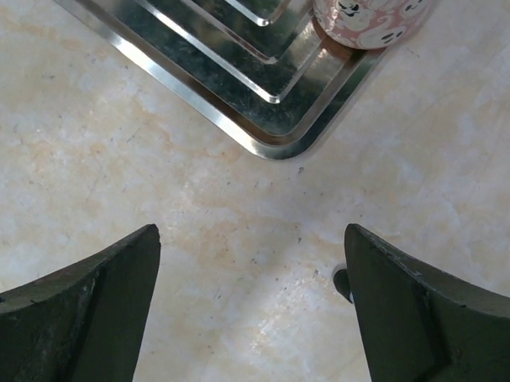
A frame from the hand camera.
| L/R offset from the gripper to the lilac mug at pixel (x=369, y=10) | 3 inches right |
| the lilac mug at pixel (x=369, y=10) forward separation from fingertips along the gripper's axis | 6 inches |
